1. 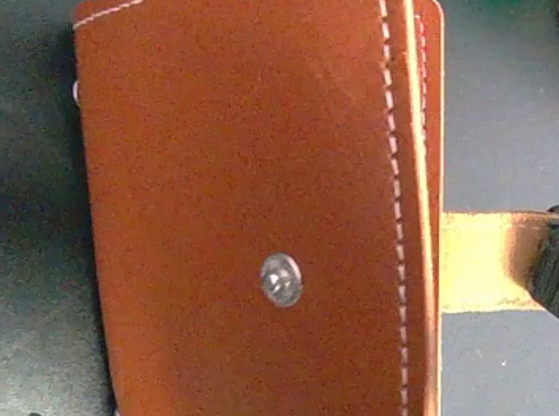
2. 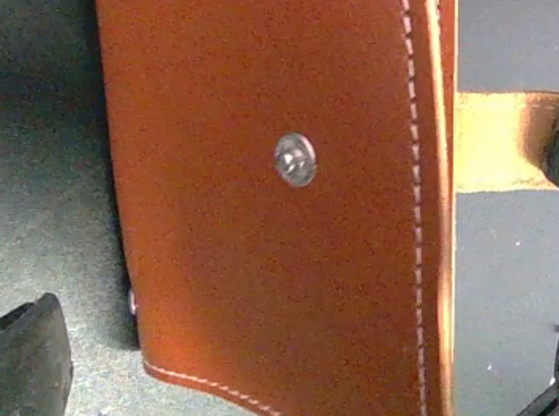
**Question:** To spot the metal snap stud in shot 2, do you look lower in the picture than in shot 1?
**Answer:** No.

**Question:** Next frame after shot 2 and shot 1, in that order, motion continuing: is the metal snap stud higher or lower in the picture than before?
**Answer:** Lower.

